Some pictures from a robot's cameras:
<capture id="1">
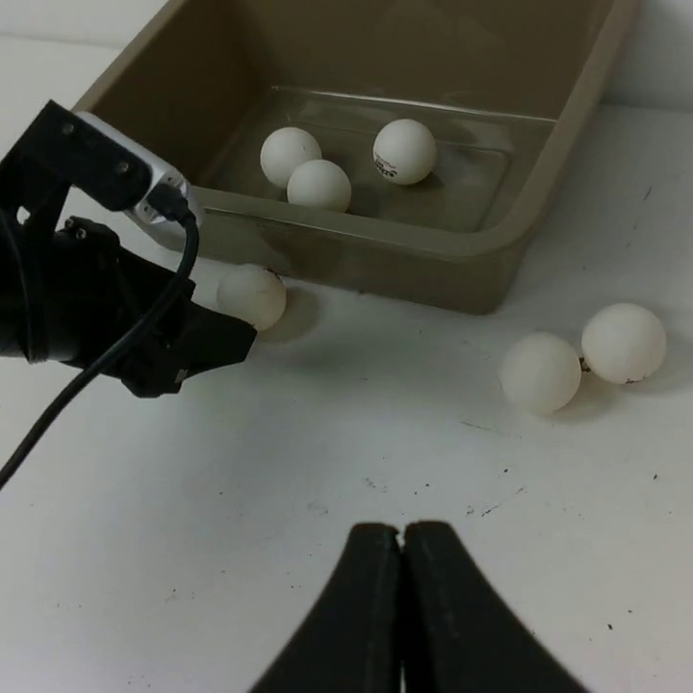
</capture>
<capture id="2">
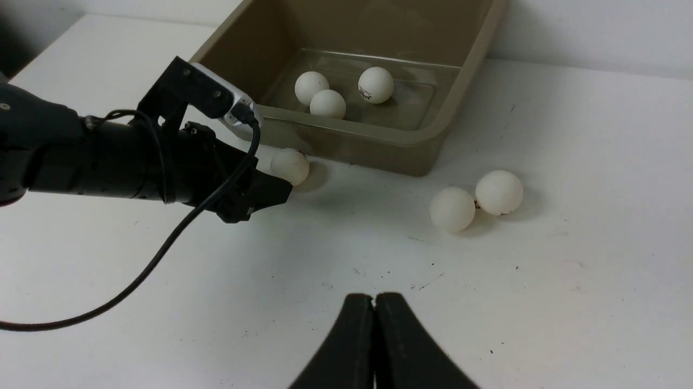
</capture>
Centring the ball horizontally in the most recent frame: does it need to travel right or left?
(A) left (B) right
A
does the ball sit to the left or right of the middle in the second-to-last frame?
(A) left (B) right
B
